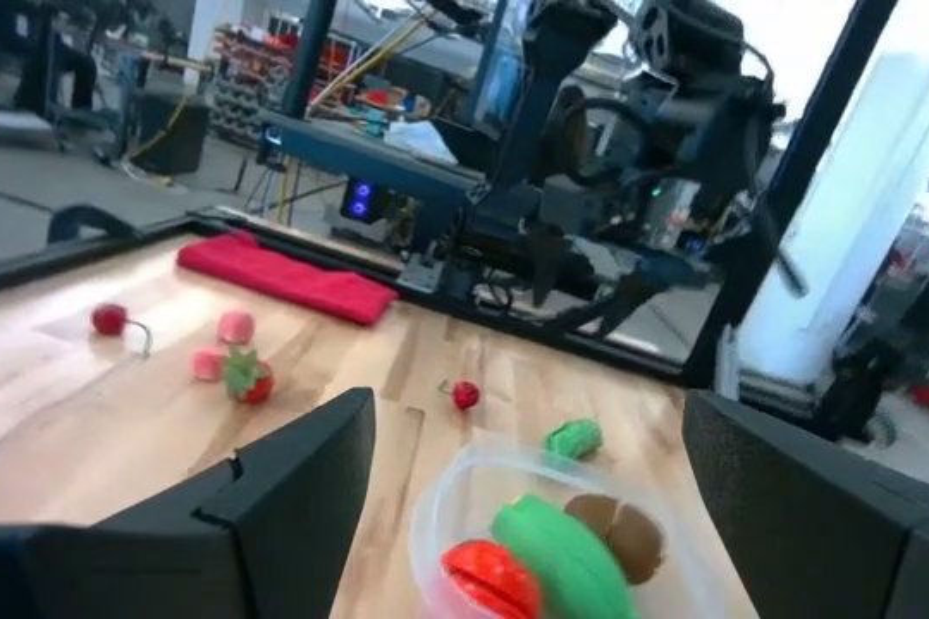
To reach the red tomato at <494, 578>, the small strawberry at <248, 377> would have to move horizontally in the image, toward the right.
Moving the brown egg-shaped toy fruit at <623, 527> over to the small strawberry at <248, 377> requires a horizontal shift in the frame to the left.
Vertical direction in the photo, the red tomato at <494, 578> to the small strawberry at <248, 377>: up.
Distance to the camera of the red tomato at <494, 578>, compared with the small strawberry at <248, 377>: closer.
